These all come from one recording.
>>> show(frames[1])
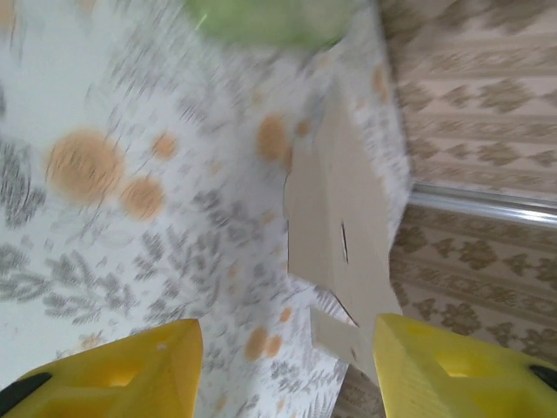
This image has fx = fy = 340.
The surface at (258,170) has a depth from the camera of 0.321 m.
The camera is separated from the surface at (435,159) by 0.704 m.
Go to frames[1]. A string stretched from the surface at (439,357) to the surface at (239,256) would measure 0.262 m.
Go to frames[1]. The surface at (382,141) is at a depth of 0.569 m.
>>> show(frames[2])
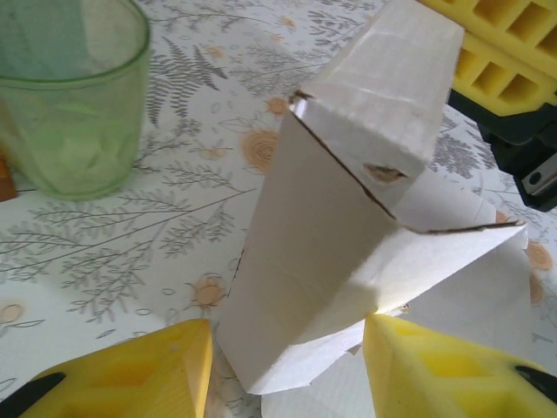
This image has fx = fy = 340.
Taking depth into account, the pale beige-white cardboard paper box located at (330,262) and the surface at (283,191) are 0.019 m apart.
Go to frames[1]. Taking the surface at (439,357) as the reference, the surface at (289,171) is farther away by 0.286 m.
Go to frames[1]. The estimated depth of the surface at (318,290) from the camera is 0.476 m.
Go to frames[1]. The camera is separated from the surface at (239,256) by 0.321 m.
